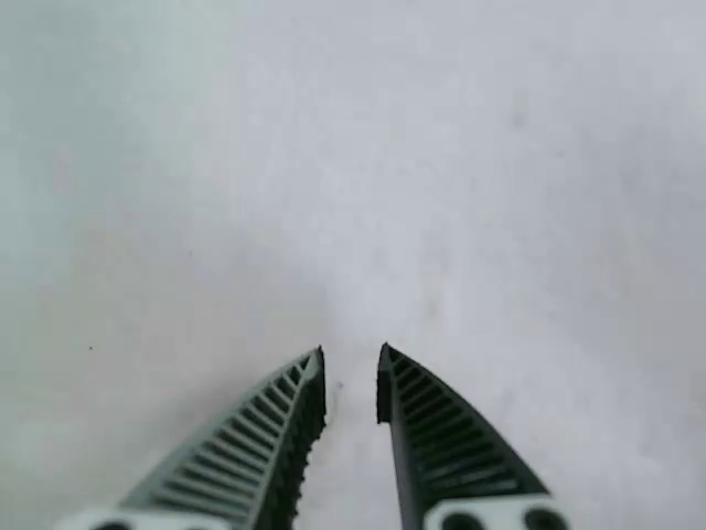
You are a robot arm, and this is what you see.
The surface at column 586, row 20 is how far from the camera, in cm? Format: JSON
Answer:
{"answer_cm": 18.4}
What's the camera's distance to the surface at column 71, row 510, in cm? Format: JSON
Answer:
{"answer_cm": 14.9}
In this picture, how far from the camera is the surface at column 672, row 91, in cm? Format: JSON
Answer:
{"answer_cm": 18.0}
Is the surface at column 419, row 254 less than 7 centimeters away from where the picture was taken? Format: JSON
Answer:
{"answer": false}
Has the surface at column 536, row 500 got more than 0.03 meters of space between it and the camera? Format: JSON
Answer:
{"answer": true}
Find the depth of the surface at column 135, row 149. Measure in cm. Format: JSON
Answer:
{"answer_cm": 17.6}
